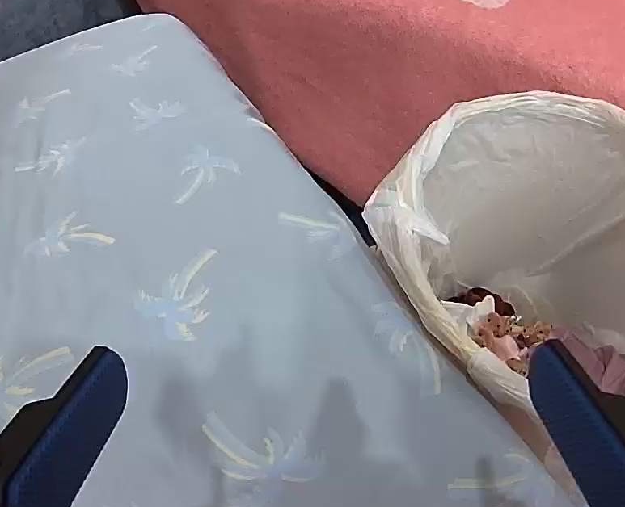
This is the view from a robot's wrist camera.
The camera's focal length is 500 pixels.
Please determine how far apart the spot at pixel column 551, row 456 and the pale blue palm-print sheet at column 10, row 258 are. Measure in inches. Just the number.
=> 12.0
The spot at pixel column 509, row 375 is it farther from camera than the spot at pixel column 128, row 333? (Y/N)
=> N
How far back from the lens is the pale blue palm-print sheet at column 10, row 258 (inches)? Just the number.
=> 10.2
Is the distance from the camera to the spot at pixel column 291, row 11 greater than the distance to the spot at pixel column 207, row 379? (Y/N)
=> Y
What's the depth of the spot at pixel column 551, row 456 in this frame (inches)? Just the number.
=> 7.4
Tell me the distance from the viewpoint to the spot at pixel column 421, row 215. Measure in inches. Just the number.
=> 10.0
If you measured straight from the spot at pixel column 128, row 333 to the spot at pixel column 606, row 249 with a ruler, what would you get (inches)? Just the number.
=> 14.2
